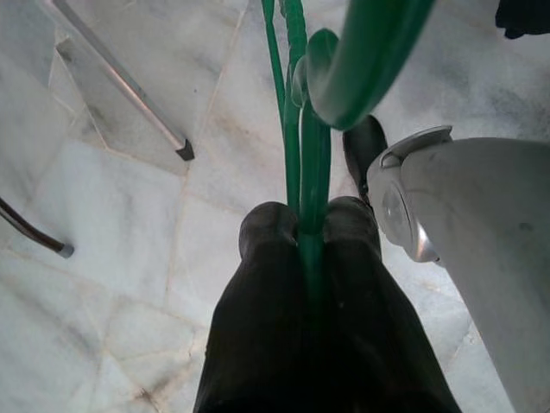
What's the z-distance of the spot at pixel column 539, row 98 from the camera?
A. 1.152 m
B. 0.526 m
B
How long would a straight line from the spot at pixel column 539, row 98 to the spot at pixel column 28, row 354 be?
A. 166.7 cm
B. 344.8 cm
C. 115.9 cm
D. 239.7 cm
C
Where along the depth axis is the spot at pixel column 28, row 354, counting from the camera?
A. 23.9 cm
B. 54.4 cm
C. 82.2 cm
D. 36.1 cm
C
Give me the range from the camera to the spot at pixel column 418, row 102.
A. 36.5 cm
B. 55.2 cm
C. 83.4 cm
B
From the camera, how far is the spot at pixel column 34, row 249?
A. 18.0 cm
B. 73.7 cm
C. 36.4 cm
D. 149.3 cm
B
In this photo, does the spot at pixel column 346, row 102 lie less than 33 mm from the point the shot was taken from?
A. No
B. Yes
A
